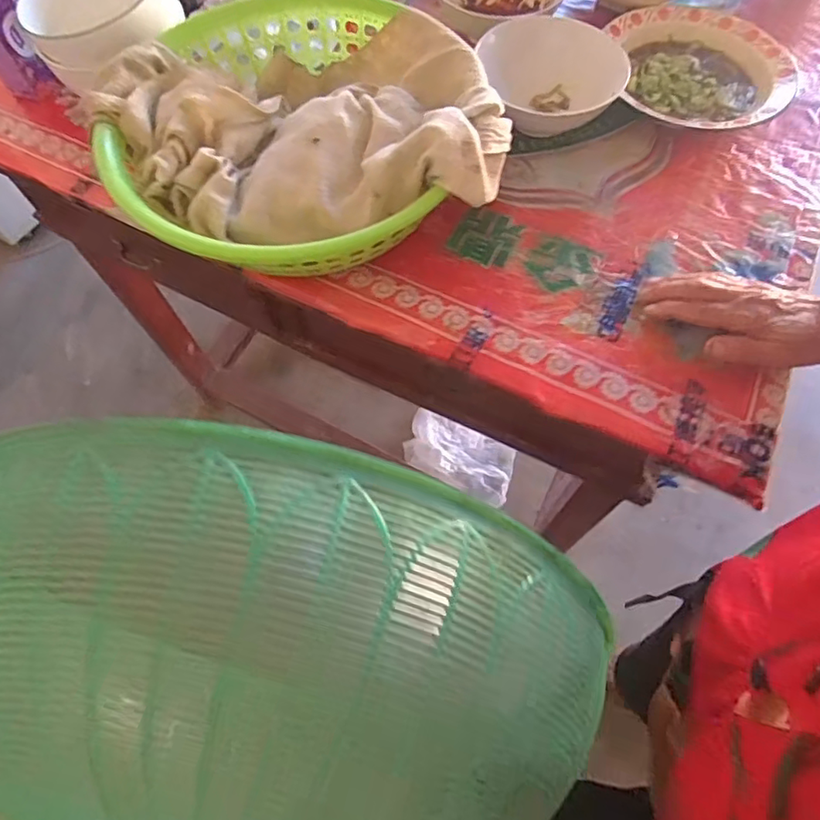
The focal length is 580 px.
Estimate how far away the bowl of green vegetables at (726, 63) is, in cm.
64.9
